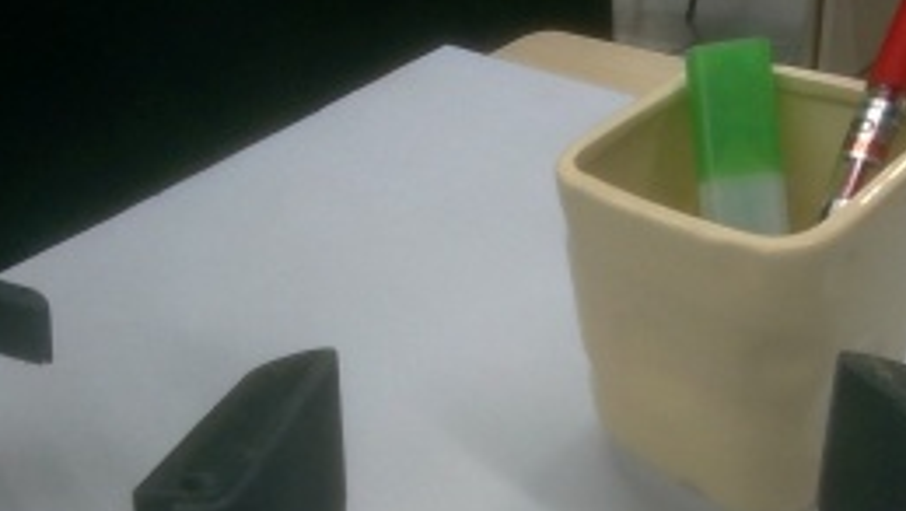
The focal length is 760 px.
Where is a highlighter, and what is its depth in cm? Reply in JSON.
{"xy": [729, 68], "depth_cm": 21.6}
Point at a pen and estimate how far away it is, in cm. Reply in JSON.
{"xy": [897, 68], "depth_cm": 19.6}
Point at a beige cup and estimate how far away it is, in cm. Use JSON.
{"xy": [722, 309], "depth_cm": 18.3}
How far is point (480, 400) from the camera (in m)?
0.304
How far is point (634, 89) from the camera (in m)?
0.526
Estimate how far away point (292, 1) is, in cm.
95.0
